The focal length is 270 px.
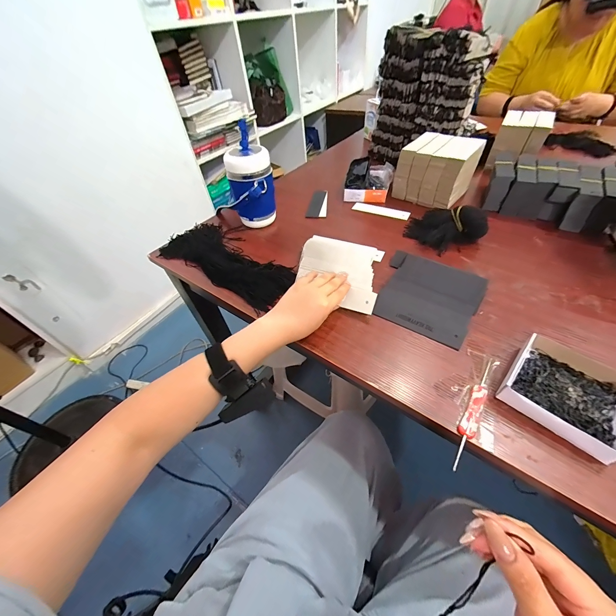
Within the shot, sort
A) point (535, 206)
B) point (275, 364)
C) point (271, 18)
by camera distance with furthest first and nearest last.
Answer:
1. point (271, 18)
2. point (275, 364)
3. point (535, 206)

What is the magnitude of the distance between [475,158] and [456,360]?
475 millimetres

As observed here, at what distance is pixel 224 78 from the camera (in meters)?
1.49

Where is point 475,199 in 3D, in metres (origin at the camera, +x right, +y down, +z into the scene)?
(0.465, -0.302, 0.751)

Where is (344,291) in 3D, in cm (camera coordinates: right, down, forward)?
(5.3, -2.4, 38.7)

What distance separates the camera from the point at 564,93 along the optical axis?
1074 mm

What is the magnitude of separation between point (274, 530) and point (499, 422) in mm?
340

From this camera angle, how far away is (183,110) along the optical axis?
1206mm

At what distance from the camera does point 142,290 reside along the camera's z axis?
1.47 meters

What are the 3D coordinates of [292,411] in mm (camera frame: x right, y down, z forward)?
(-59, 387, 1018)

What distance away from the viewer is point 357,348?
1.232 feet

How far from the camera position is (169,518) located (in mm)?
860

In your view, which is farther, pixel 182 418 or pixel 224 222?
pixel 224 222

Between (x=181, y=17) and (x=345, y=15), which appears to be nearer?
(x=181, y=17)

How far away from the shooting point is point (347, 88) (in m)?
2.30

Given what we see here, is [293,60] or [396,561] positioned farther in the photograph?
[293,60]

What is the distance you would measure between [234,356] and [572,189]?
645 millimetres

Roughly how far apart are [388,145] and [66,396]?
62.14 inches

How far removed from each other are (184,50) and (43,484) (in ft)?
6.08

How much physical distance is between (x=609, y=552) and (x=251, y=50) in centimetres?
263.0

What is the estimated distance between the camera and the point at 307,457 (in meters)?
0.48

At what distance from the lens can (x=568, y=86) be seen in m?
1.06

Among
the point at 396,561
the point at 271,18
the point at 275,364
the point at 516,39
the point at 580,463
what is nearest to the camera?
the point at 580,463
